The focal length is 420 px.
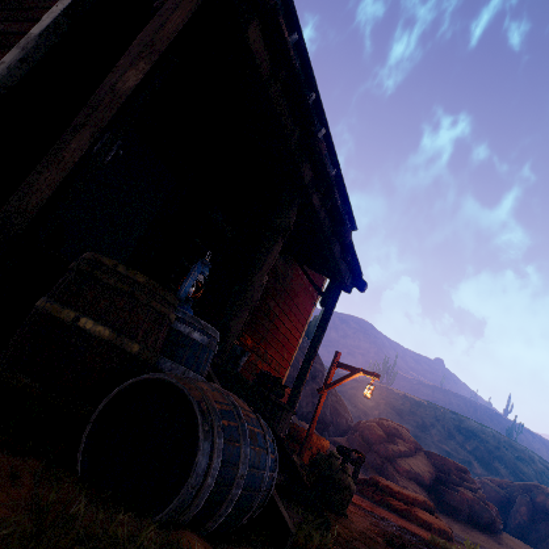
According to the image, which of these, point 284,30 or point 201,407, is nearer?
point 201,407

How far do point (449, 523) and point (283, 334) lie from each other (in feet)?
55.2

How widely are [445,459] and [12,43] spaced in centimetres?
2919

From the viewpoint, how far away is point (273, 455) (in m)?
2.54

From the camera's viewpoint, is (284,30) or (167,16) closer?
(167,16)

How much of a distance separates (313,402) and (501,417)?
2558 inches

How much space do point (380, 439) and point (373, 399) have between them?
36.8m

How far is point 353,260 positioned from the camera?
7.64 meters

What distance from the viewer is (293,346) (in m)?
12.2

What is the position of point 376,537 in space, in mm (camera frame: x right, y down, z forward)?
(1359, 3445, 5949)

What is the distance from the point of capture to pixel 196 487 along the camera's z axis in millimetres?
1777

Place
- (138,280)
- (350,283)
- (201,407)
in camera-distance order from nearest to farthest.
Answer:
(201,407), (138,280), (350,283)

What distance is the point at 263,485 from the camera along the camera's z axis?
2.30 meters

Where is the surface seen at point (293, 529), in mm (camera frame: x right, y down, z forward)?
(124, 1573, 2806)

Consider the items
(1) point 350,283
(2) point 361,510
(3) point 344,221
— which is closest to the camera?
(3) point 344,221

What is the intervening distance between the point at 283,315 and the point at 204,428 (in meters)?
9.17

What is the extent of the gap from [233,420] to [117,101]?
227cm

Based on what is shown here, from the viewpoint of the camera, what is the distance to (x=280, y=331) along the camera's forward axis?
11097mm

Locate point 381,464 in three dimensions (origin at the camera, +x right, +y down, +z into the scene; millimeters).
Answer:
(6254, 10857, 25595)

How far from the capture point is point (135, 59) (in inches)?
115

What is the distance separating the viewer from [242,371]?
9816mm

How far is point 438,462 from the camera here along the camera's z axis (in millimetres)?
26551

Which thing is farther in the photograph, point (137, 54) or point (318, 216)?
point (318, 216)
